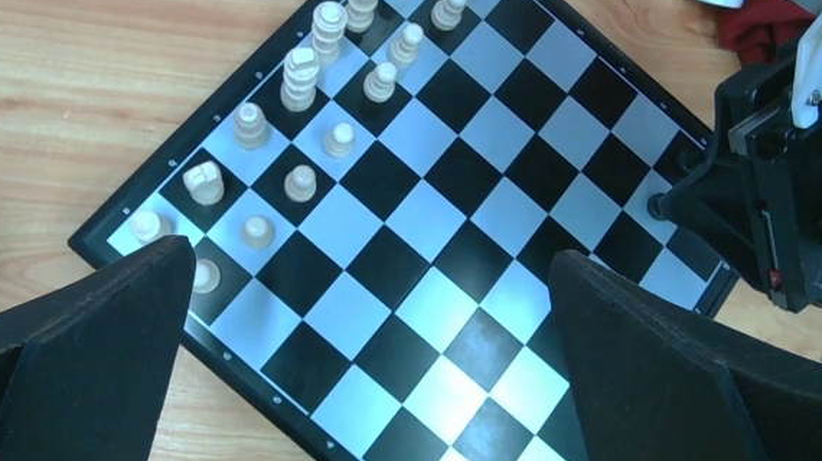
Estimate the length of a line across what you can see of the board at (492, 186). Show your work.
Actual size ≈ 27.7 cm
Opposite edges: (282, 428), (614, 47)
Size in pixels = √((614 − 282)² + (428 − 47)²) = 505 px
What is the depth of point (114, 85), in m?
0.325
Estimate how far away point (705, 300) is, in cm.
34.2
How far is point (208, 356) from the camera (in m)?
0.294
